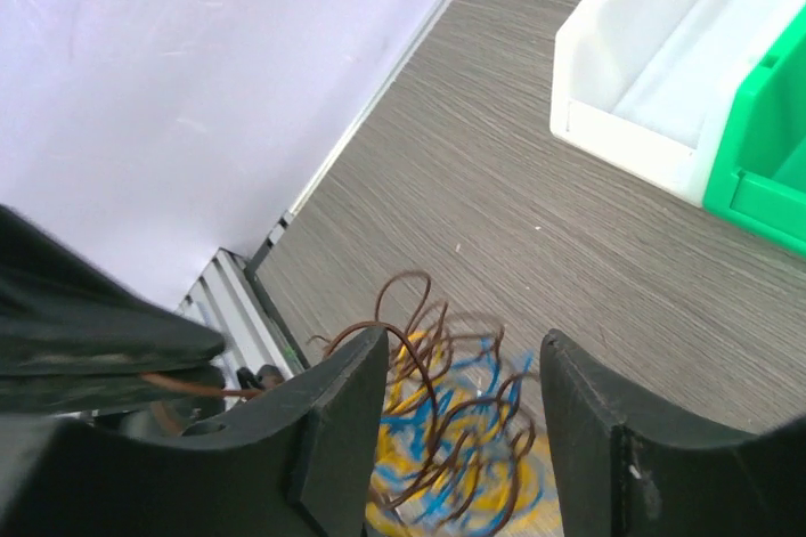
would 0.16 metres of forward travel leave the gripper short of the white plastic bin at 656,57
Yep.

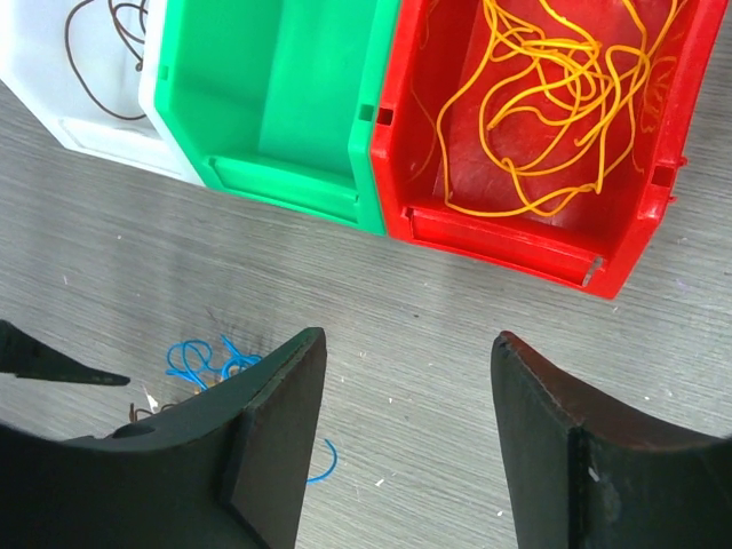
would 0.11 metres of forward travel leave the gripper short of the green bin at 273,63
Yep.

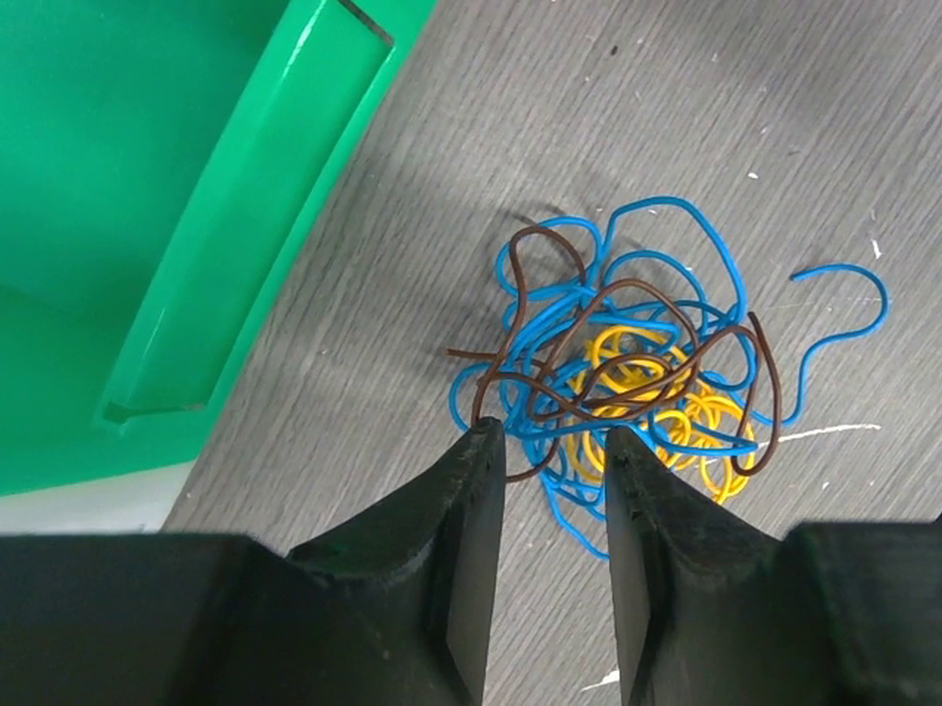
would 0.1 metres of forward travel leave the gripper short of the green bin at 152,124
Nope.

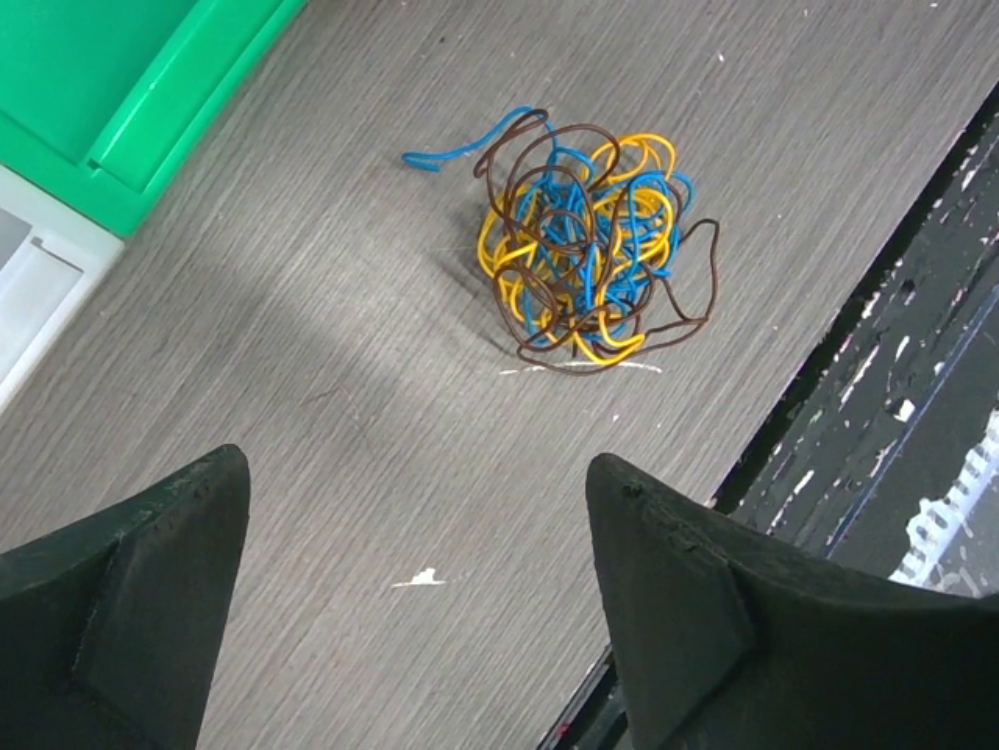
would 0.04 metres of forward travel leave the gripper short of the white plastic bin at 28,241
Yep.

